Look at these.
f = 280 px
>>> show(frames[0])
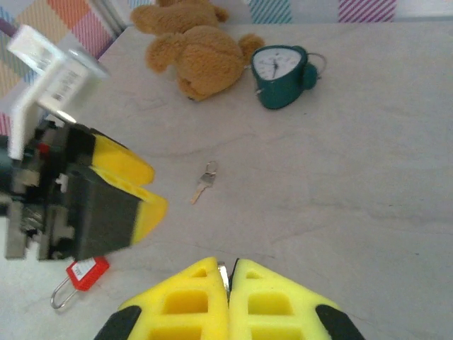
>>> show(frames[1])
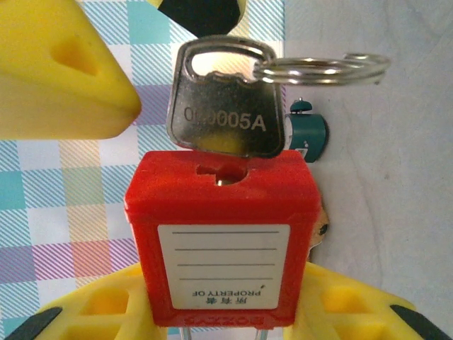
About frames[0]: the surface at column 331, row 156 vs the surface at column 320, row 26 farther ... The surface at column 320, row 26.
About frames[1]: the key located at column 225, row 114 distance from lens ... 6.0 cm.
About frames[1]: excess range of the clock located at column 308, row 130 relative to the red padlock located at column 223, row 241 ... 37.0 cm.
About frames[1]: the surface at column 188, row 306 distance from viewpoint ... 6.9 cm.
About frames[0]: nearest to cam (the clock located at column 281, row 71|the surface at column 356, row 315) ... The surface at column 356, row 315.
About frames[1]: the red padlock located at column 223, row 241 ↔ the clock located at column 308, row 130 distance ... 40.0 cm.
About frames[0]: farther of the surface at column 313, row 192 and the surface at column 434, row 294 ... The surface at column 313, row 192.
